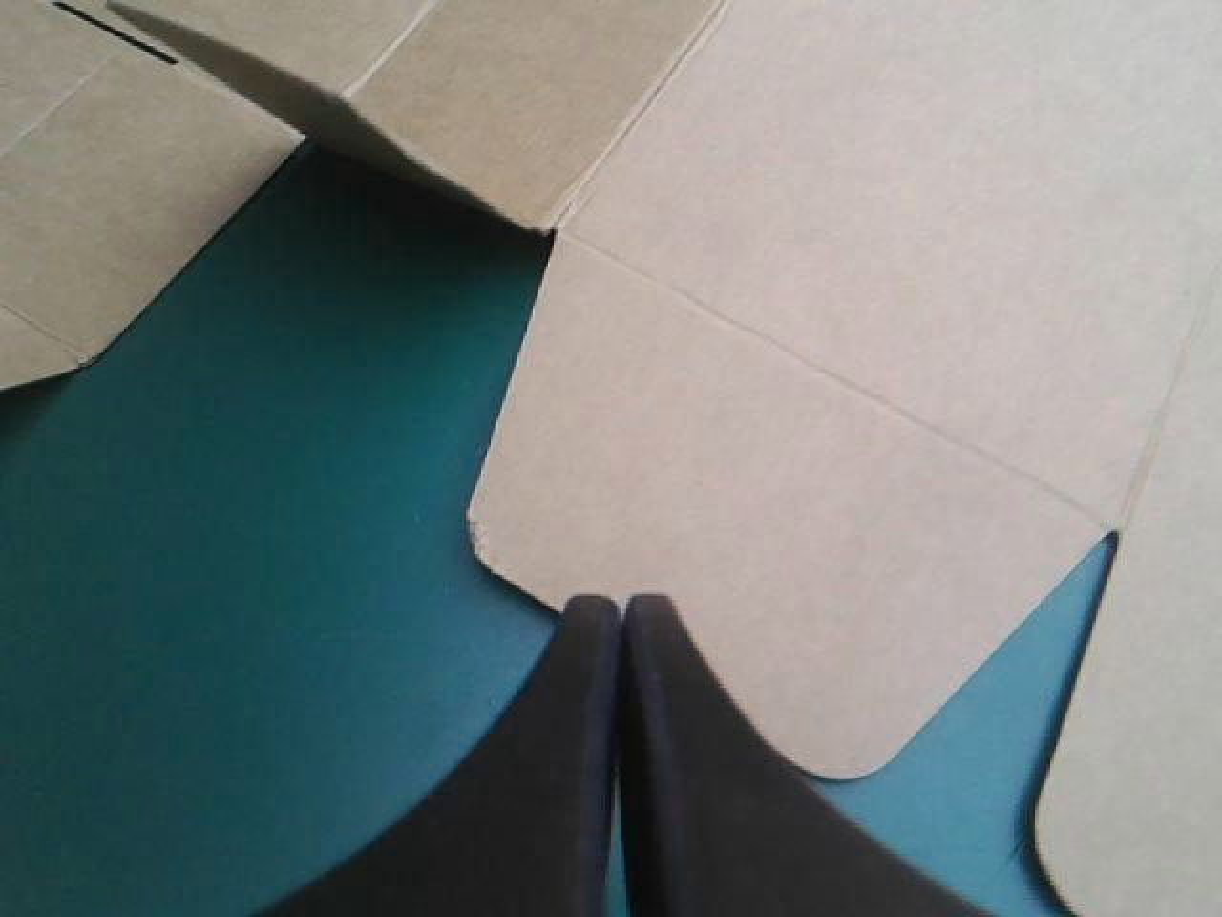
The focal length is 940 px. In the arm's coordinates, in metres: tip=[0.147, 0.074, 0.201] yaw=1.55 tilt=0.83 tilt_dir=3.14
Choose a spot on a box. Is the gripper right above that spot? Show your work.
Box: at (858, 287)
Spot straight below the gripper: (618, 771)
Gap right in the picture ≈ 0.072 m
Gap up in the picture ≈ 0.141 m
Picture right, in the arm's axes = (cos(yaw), sin(yaw)) = (cos(1.55), sin(1.55)) = (0.021, 1.000)
Picture up, in the arm's axes = (-sin(yaw), cos(yaw)) = (-1.000, 0.021)
Move = gap right × picture right + gap up × picture up = 0.072 × (0.021, 1.000) + 0.141 × (-1.000, 0.021) = (-0.139, 0.075) m
Goal = tip + move = (0.147, 0.074) + (-0.139, 0.075) = (0.008, 0.149) m
Distance to move = √((-0.139)² + 0.075²) = 0.158 m
Lined up (within 0.02 m)? 0.158 ≥ 0.02, so no
